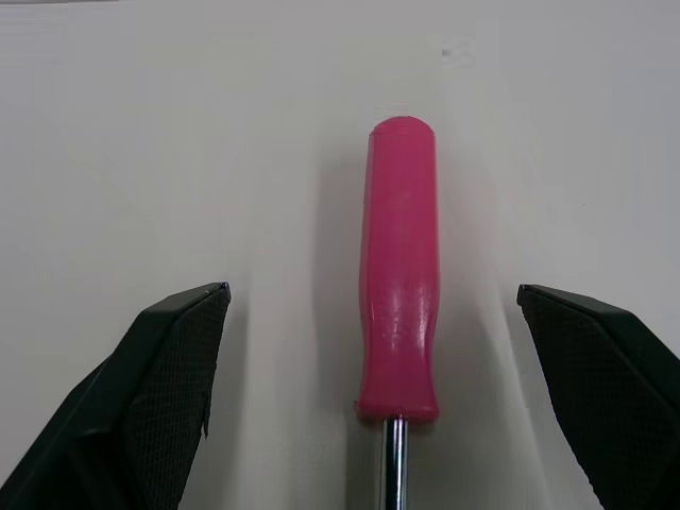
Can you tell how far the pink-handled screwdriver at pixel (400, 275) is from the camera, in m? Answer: 0.097
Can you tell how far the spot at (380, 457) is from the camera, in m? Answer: 0.091
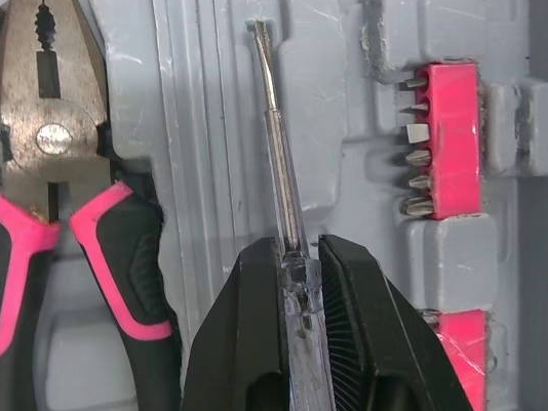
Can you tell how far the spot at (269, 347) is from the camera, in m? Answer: 0.061
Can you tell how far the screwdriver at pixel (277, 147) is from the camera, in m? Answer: 0.110
